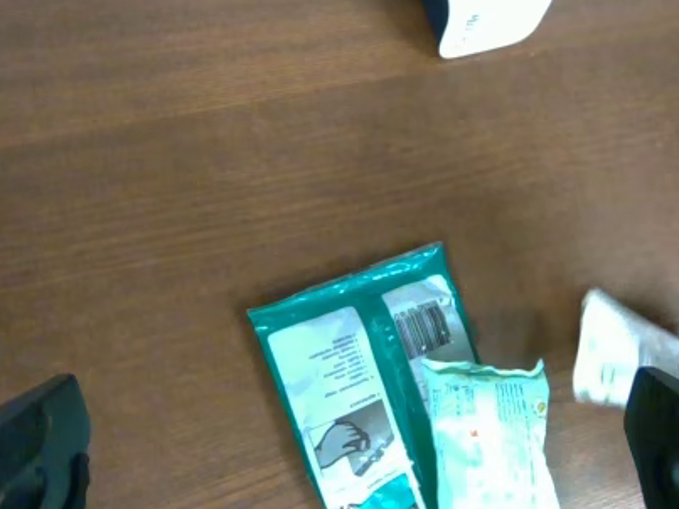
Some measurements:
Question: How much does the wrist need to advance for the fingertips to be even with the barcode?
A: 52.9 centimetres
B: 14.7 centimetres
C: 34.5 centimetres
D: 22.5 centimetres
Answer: D: 22.5 centimetres

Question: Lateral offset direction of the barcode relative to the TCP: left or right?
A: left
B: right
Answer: B: right

